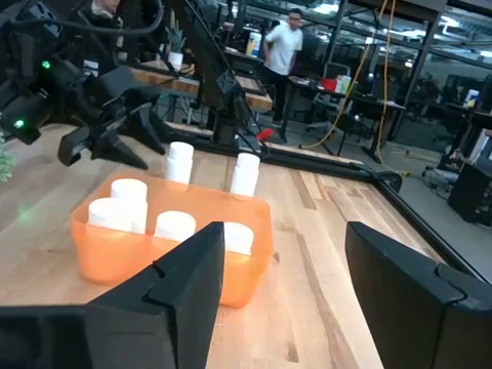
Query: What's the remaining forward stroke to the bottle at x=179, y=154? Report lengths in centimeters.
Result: 40.4
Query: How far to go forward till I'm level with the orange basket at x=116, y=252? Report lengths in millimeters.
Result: 158
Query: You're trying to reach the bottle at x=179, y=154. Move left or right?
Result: left
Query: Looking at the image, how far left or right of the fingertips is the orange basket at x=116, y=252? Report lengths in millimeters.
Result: left: 138
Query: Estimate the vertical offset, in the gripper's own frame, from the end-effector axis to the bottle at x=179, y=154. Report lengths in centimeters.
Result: down: 8.3
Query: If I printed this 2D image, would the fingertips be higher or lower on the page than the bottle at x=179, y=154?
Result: lower
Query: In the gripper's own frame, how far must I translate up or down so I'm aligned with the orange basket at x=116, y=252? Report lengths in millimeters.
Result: down: 104
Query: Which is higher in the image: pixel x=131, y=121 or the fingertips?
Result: pixel x=131, y=121
